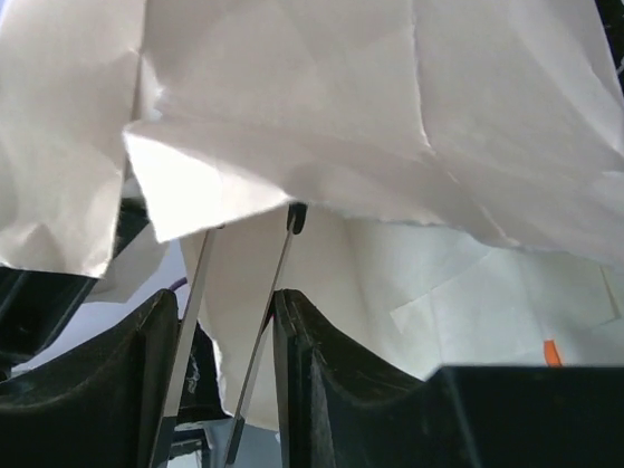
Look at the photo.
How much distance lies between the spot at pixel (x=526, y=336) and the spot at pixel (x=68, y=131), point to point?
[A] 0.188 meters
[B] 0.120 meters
[A]
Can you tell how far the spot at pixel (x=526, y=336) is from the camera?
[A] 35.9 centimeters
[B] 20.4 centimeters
[B]
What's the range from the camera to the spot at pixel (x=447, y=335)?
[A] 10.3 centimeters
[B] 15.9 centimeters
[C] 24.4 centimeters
[C]
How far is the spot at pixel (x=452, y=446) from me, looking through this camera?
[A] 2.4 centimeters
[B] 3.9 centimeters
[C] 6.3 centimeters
[B]
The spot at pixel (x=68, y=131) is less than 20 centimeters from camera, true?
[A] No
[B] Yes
[B]
